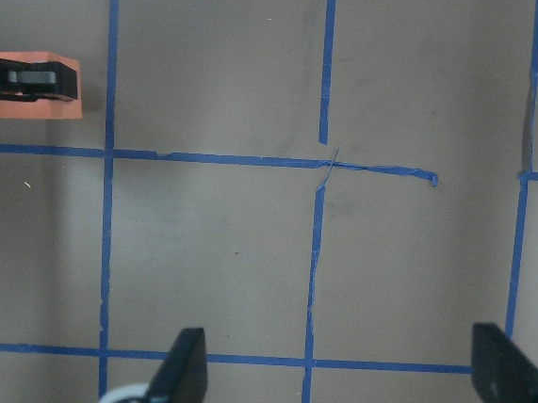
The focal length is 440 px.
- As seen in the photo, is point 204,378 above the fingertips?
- no
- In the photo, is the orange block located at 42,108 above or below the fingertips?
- above
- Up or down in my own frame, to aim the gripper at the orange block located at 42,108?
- up
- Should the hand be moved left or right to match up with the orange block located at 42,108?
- left
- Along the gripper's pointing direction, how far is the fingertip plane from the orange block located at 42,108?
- about 9.1 in
